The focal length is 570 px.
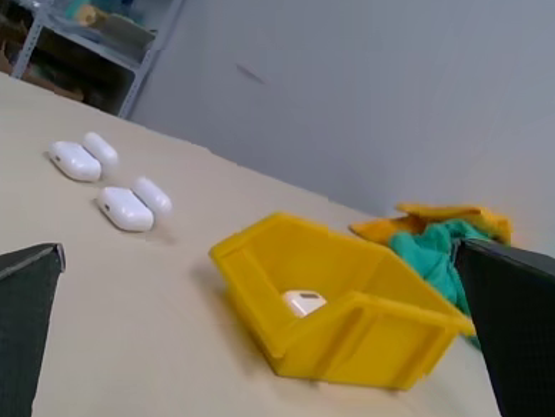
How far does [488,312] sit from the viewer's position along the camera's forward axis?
0.306 feet

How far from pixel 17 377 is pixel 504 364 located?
0.072 metres

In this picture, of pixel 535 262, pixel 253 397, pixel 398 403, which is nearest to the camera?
pixel 535 262

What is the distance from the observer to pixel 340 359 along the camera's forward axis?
1.342ft

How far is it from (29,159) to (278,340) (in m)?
0.299

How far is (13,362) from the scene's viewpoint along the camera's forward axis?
0.246 ft

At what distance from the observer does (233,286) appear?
0.440m

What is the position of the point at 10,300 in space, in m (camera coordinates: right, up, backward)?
(-0.037, -0.013, -0.075)

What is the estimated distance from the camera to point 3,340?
7.2 centimetres

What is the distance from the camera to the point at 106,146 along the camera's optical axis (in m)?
0.572

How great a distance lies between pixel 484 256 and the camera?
95 millimetres

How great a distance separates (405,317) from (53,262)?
35.8cm

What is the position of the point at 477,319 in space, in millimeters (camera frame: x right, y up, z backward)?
(34, -19, -99)

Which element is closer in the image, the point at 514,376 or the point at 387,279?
the point at 514,376

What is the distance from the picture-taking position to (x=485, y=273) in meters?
0.094

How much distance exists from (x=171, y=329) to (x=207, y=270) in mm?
120
